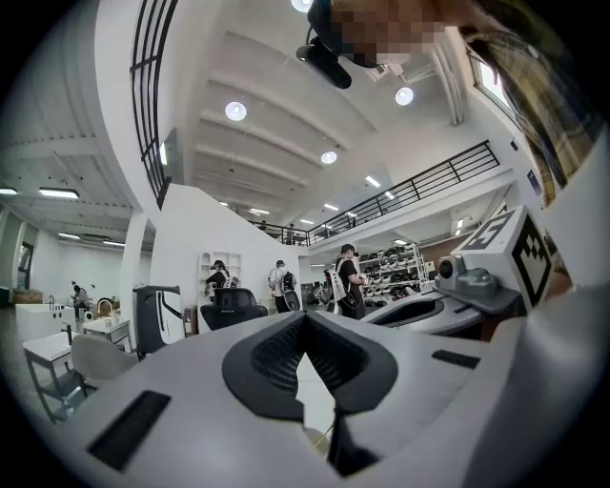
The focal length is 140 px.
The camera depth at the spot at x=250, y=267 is 3.5 meters.
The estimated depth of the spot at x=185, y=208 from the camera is 2.8 meters.
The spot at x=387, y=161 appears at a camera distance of 4.1 meters.
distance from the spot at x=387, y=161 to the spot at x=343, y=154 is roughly 1.8 meters
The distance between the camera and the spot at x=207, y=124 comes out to 3.4 meters.
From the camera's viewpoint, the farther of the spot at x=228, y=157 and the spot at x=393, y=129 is the spot at x=228, y=157.
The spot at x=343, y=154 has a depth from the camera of 5.2 meters.
